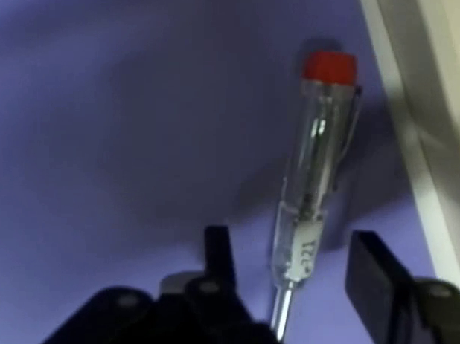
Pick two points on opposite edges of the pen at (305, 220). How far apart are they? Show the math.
Physical span ~ 9.9 cm
Edge pixels: (284, 334), (338, 52)
Apparent span = sqrt((338 - 284)**2 + (334 - 52)**2) = 287 px
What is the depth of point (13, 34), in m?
0.15
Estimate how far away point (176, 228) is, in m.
0.18
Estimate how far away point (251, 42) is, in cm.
16.3
